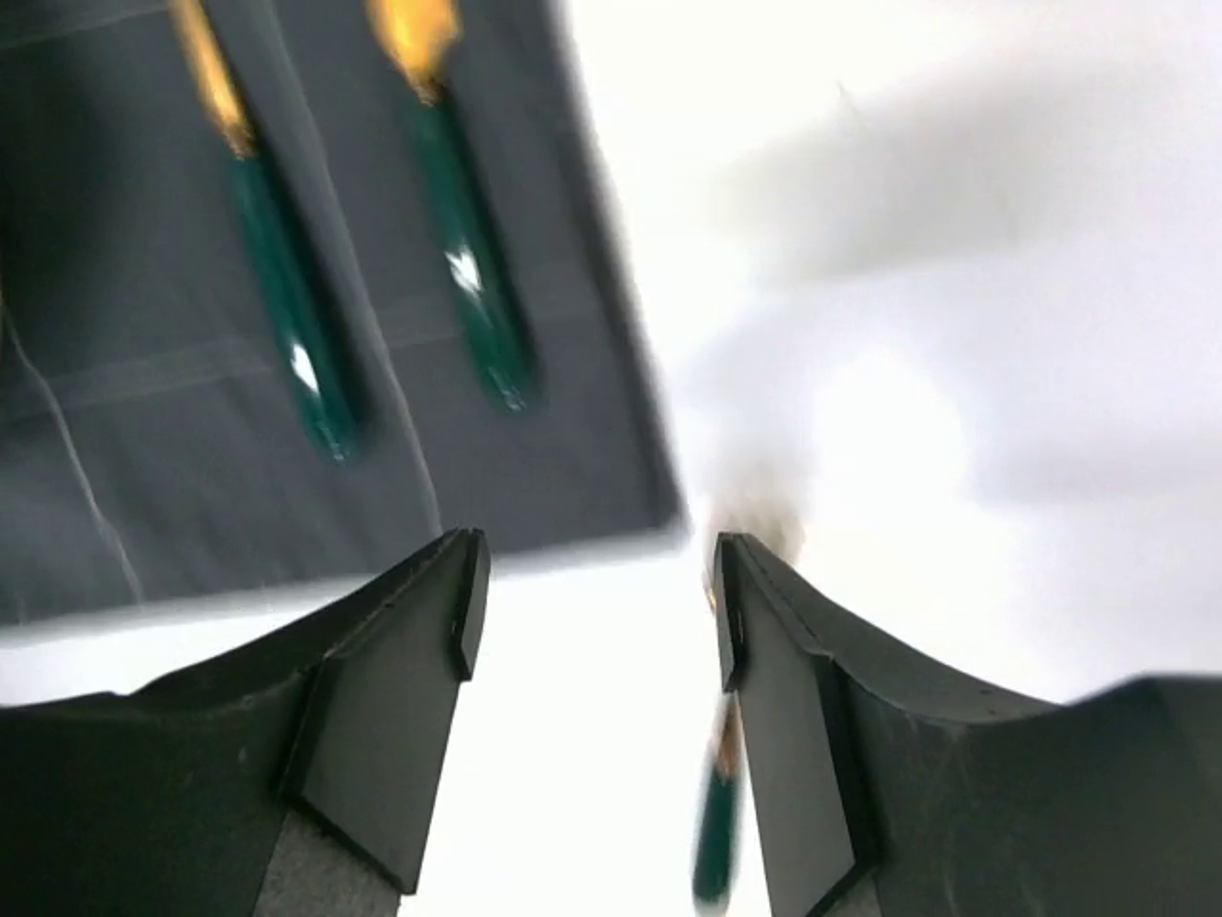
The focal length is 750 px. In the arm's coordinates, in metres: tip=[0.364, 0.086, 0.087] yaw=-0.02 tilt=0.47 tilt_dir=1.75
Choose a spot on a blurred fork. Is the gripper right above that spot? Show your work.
Blurred fork: pixel (720, 822)
Where the gripper would land: (633, 425)
Error right in the picture ≈ 0.032 m
Error up in the picture ≈ -0.158 m
Picture right, in the arm's axes = (cos(yaw), sin(yaw)) = (cos(-0.02), sin(-0.02)) = (1.000, -0.020)
Picture up, in the arm's axes = (-sin(yaw), cos(yaw)) = (0.020, 1.000)
Move = error right · picture right + error up · picture up = 0.032 · (1.000, -0.020) + (-0.158) · (0.020, 1.000) = (0.029, -0.159) m
Target = tip + move = (0.364, 0.086) + (0.029, -0.159) = (0.393, -0.073) m
Distance to move = √(0.029² + (-0.159)²) = 0.162 m
Lined up (within 0.02 m)? 0.162 ≥ 0.02, so no
